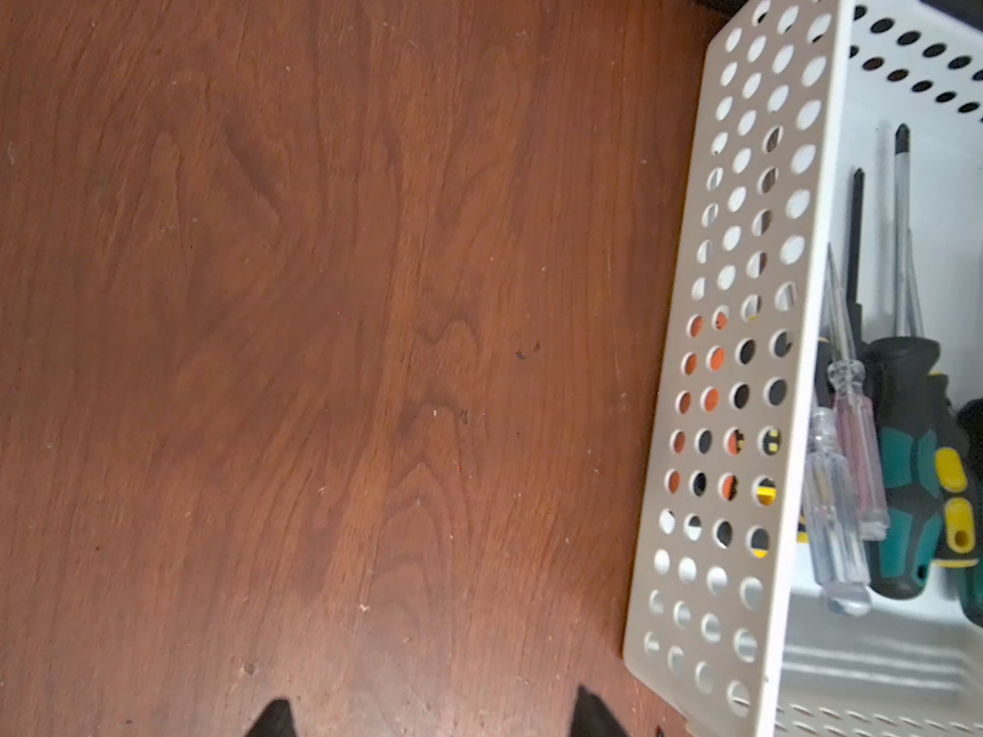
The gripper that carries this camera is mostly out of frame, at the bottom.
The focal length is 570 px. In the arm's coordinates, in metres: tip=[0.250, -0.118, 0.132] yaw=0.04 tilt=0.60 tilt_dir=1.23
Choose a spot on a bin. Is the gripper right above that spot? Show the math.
Bin: pixel (734, 315)
Where the gripper would land: (351, 570)
Gap right in the image ≈ 0.133 m
Gap up in the image ≈ 0.087 m
Image right, in the arm's axes = (cos(yaw), sin(yaw)) = (cos(0.04), sin(0.04)) = (0.999, 0.040)
Image up, in the arm's axes = (-sin(yaw), cos(yaw)) = (-0.040, 0.999)
Move = gap right * image right + gap up * image up = 0.133 * (0.999, 0.040) + 0.087 * (-0.040, 0.999) = (0.129, 0.092) m
Target = tip + move = (0.250, -0.118) + (0.129, 0.092) = (0.379, -0.026) m
Length of the move = sqrt(0.129^2 + 0.092^2) = 0.158 m
Lined up (within 0.02 m)? 0.158 >= 0.02, so no
